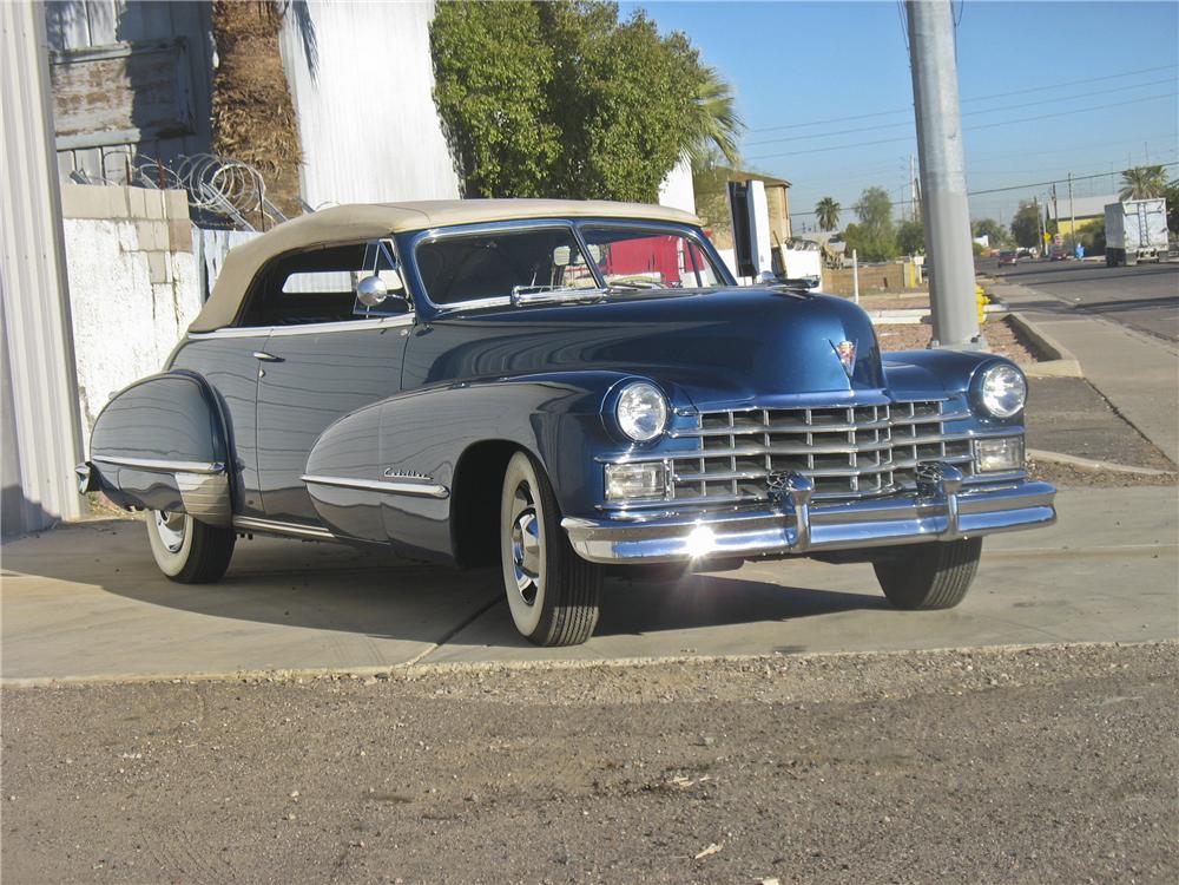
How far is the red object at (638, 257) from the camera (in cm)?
639.8
